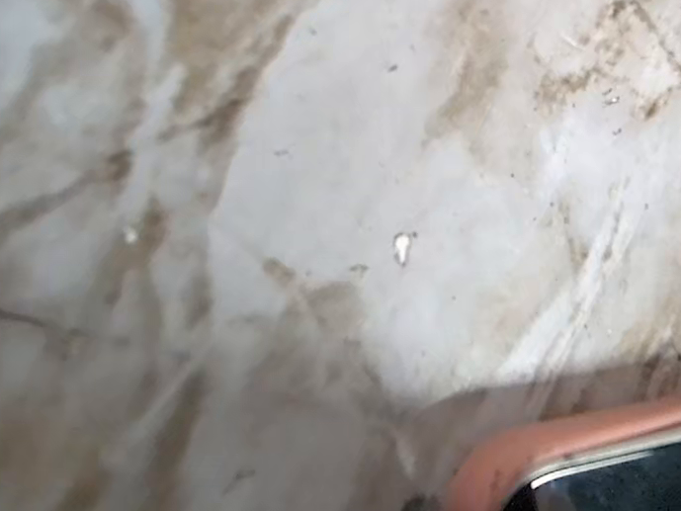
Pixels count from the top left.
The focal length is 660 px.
Which is nearest the camera out of the spot at (x=318, y=15) and the spot at (x=664, y=103)? Format: JSON -> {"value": "spot at (x=318, y=15)"}
What's the depth of the spot at (x=260, y=27) in this frame? In cm, please. Format: JSON -> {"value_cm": 9.4}
How much farther off is the spot at (x=603, y=152) than the spot at (x=83, y=367)? In cm, please. Format: JSON -> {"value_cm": 2.1}
Estimate how far the spot at (x=318, y=15) lies from the spot at (x=83, y=367) in the physical scene. In cm, please. Format: JSON -> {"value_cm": 5.2}
Estimate the camera's range to the spot at (x=0, y=125). In cm, please. Format: JSON -> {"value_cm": 8.7}
Less than 4.8 cm from the camera: is that where the spot at (x=648, y=472) is? Format: JSON -> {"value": false}
